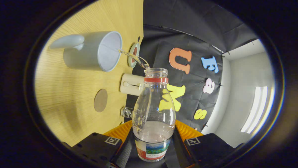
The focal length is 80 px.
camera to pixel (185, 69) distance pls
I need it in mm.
about 854 mm
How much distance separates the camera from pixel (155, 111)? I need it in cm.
about 9.0 cm
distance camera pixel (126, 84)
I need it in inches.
about 16.1 in
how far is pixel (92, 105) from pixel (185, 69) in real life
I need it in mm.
about 917 mm
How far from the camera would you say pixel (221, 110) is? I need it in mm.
about 1086 mm
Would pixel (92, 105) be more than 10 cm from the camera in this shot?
yes
